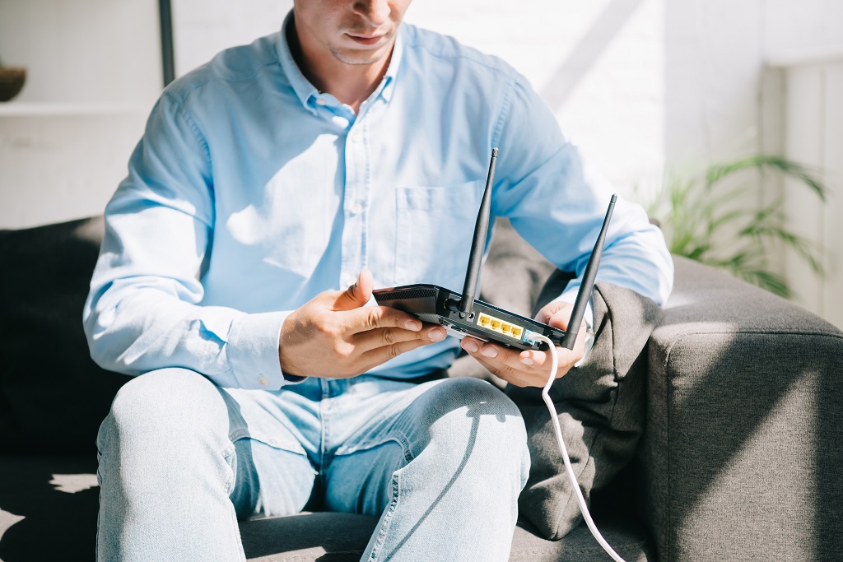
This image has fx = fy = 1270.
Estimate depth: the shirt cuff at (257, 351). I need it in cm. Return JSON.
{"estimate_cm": 137.0}

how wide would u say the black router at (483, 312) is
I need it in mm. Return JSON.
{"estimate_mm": 214}

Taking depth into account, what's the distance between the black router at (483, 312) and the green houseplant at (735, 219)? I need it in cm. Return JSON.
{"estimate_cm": 139.9}

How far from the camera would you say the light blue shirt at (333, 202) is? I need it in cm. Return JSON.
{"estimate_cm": 156.0}

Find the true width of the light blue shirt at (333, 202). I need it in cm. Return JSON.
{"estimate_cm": 59.5}

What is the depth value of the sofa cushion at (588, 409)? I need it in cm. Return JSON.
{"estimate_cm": 147.8}

